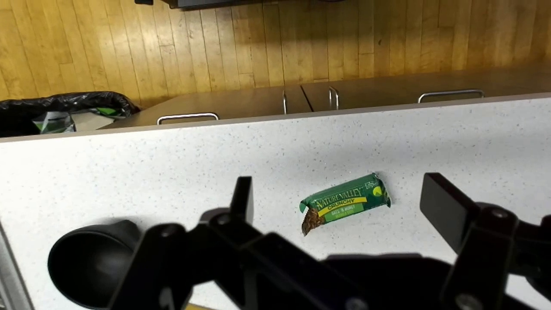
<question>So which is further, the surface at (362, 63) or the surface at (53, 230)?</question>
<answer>the surface at (362, 63)</answer>
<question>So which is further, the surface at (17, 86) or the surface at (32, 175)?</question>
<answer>the surface at (17, 86)</answer>
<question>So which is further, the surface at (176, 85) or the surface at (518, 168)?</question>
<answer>the surface at (176, 85)</answer>
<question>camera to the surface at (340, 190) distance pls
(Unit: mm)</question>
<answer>about 417 mm</answer>
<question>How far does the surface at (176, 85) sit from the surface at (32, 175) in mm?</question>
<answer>about 926 mm</answer>
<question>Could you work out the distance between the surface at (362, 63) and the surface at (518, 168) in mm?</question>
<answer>about 910 mm</answer>
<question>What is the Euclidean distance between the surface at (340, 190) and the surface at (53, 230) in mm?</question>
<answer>about 412 mm</answer>
